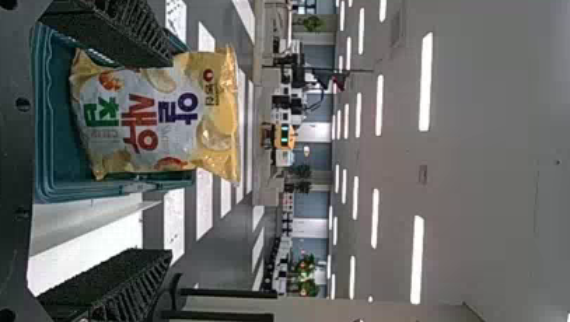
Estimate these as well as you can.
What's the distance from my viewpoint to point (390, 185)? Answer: From the lens, point (390, 185) is about 5.49 m away.
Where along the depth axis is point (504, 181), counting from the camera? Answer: The range from the camera to point (504, 181) is 2.41 m.
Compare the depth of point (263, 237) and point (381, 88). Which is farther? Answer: Comparing how far point (263, 237) and point (381, 88) are from the camera, the farther is point (263, 237).
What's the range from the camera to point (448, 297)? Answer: The z-distance from the camera to point (448, 297) is 3.23 m.
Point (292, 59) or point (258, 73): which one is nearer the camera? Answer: From the camera's viewpoint, the closer of point (292, 59) and point (258, 73) is point (258, 73).
